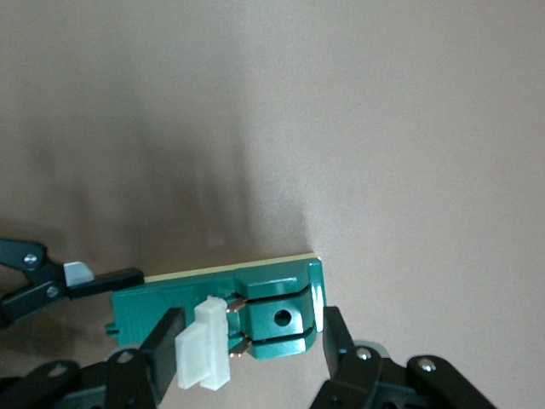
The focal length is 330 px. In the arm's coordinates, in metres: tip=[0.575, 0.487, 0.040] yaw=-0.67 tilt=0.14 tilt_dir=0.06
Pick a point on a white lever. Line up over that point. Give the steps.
White lever: pixel (205, 354)
Spot straight below the gripper: (252, 322)
Offset right in the image ≈ -0.021 m
Offset up in the image ≈ -0.001 m
Image right, in the arm's axes = (cos(yaw), sin(yaw)) = (cos(-0.67), sin(-0.67)) = (0.784, -0.621)
Image up, in the arm's axes = (-sin(yaw), cos(yaw)) = (0.621, 0.784)
Move = offset right × image right + offset up × image up = -0.021 × (0.784, -0.621) + (-0.001) × (0.621, 0.784) = (-0.017, 0.012) m
New position = tip + move = (0.575, 0.487) + (-0.017, 0.012) = (0.558, 0.499) m
Length of the move = √((-0.017)² + 0.012²) = 0.021 m
Lined up before moving (within 0.02 m)? 0.021 ≥ 0.02, so no
